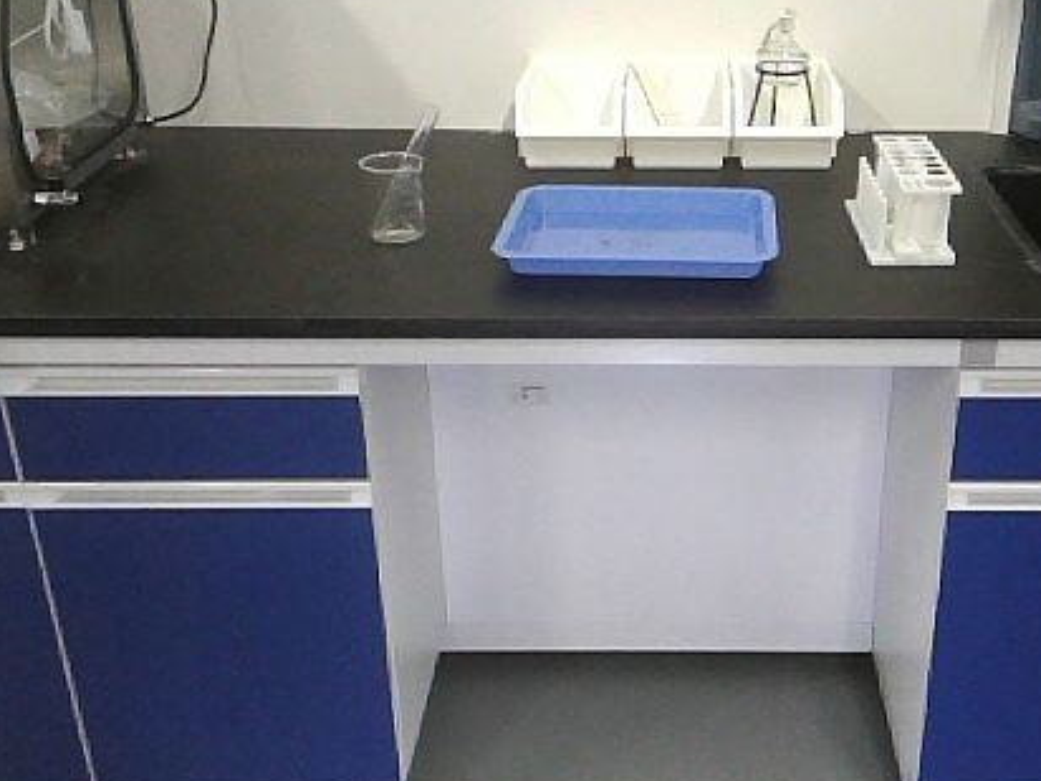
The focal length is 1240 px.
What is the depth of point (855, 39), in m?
1.913
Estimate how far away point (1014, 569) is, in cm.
147.7
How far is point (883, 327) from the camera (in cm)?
131.6
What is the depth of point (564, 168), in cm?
178.7
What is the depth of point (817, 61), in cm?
192.0
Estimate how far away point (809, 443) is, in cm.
179.2
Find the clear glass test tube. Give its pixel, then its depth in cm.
(428, 109), 196.9 cm
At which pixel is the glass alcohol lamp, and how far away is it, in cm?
(782, 61), 187.1 cm
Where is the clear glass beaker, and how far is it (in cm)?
(395, 190), 149.7 cm
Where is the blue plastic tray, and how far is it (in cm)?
(610, 223), 162.4 cm
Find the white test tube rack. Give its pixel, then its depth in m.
(900, 211), 1.473 m
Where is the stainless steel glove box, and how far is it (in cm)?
(3, 51), 139.3 cm
